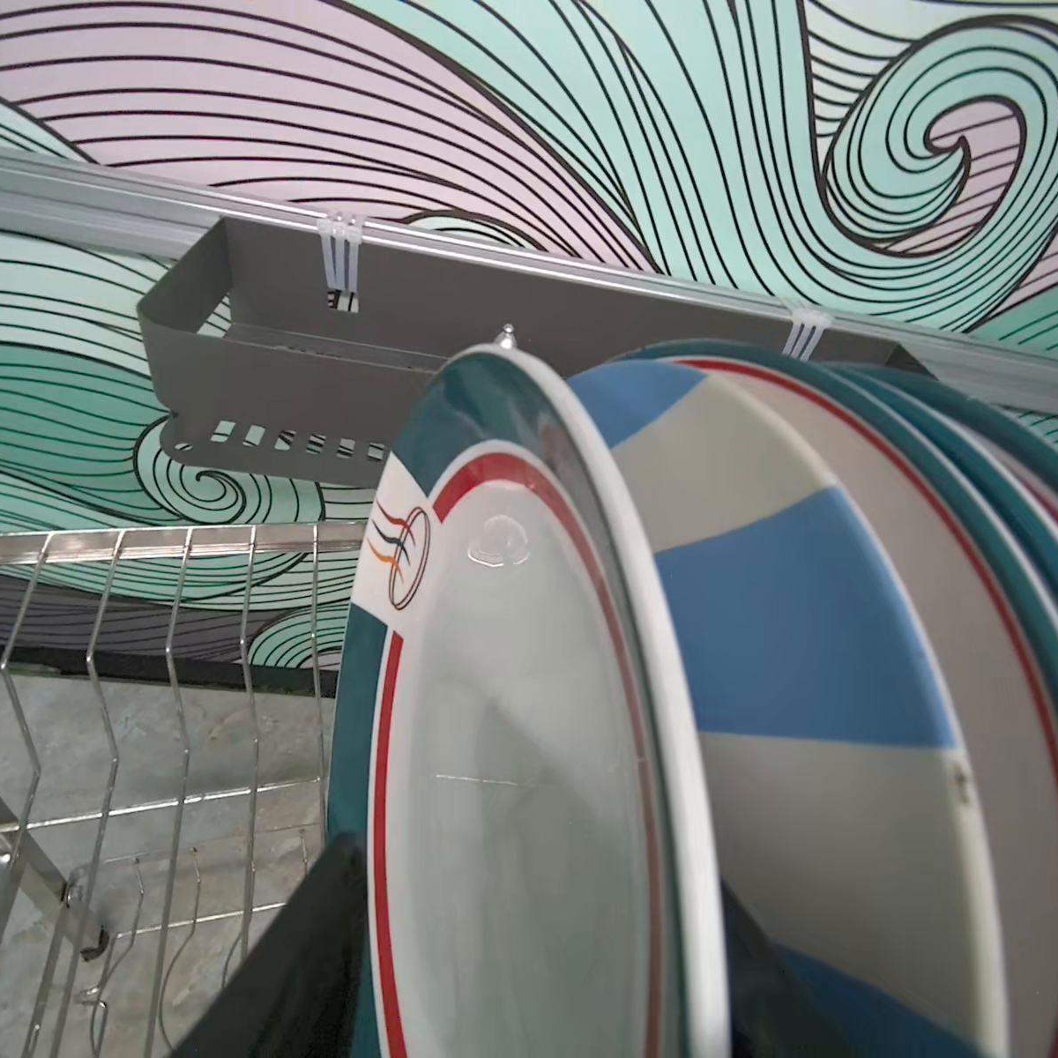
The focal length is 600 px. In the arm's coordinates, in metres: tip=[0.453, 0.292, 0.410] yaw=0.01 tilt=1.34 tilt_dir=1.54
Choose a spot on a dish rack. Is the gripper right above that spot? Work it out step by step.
Dish rack: pixel (96, 548)
Going straight down, the gripper lands at: (438, 1026)
Offset right in the picture ≈ -0.143 m
Offset up in the picture ≈ 0.128 m
Picture right, in the arm's axes = (cos(yaw), sin(yaw)) = (cos(0.01), sin(0.01)) = (1.000, 0.010)
Picture up, in the arm's axes = (-sin(yaw), cos(yaw)) = (-0.010, 1.000)
Move = offset right × picture right + offset up × picture up = -0.143 × (1.000, 0.010) + 0.128 × (-0.010, 1.000) = (-0.144, 0.127) m
Goal = tip + move = (0.453, 0.292) + (-0.144, 0.127) = (0.309, 0.419) m
Distance to move = √((-0.144)² + 0.127²) = 0.192 m
Lined up (within 0.02 m)? 0.192 ≥ 0.02, so no
